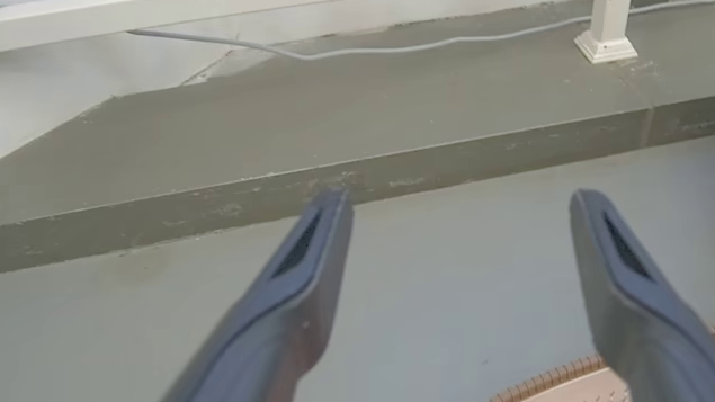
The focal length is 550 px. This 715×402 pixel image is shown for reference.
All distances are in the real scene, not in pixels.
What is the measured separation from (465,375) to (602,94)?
420mm

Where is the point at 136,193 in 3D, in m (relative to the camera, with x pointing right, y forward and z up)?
(-0.262, 0.702, 0.011)

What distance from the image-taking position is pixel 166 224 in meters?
0.722

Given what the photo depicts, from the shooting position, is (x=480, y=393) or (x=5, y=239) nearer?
(x=480, y=393)

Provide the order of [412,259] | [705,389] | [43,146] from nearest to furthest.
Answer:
[705,389]
[412,259]
[43,146]

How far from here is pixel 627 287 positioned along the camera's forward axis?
80 millimetres

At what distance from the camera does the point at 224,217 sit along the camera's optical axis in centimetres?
72.3

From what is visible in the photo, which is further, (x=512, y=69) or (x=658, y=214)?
(x=512, y=69)

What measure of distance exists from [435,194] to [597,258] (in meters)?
0.640

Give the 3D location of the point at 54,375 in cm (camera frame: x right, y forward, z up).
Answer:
(-31.9, 63.6, -18.5)

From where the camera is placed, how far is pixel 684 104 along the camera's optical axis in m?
0.671

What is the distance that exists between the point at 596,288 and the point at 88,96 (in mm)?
887

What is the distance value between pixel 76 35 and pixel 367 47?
393 millimetres

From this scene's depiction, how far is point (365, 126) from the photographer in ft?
2.397

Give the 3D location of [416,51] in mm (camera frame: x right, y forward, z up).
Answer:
(91, 848, 236)

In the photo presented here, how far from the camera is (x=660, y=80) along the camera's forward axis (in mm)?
707

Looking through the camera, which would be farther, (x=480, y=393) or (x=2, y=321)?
(x=2, y=321)

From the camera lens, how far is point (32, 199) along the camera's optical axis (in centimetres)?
72.3

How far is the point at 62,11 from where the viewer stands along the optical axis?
2.162 ft

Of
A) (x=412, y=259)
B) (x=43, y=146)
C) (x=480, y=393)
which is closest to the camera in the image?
(x=480, y=393)

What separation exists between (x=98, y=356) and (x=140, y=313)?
2.34 inches

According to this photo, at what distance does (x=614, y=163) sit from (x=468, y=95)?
0.221m

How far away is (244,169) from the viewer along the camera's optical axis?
2.305 feet
